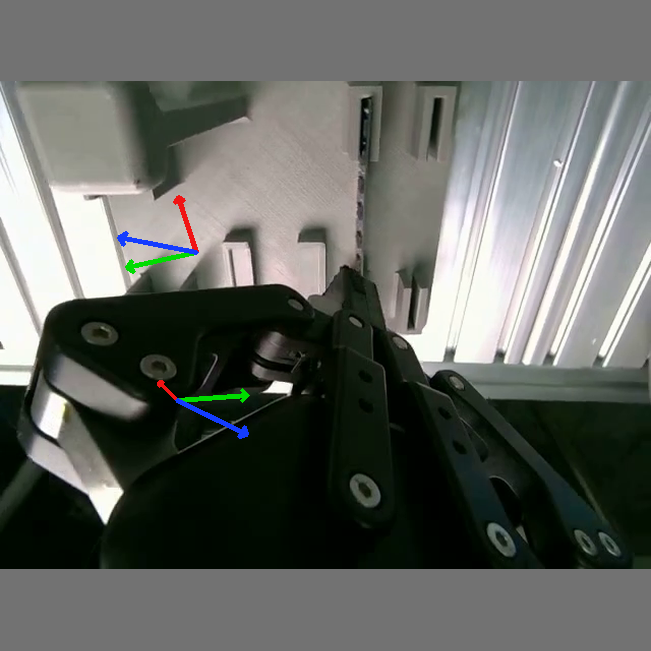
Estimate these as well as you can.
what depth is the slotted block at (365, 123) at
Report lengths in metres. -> 0.202
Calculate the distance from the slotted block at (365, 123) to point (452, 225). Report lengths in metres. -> 0.091
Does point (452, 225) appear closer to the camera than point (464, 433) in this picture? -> no
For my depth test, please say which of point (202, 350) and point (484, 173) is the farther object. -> point (484, 173)
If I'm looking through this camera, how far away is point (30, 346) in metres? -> 0.317
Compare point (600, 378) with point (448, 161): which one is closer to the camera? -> point (448, 161)
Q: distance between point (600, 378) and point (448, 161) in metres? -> 0.224
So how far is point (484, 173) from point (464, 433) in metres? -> 0.199
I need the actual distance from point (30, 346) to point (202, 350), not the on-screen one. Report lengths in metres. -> 0.307
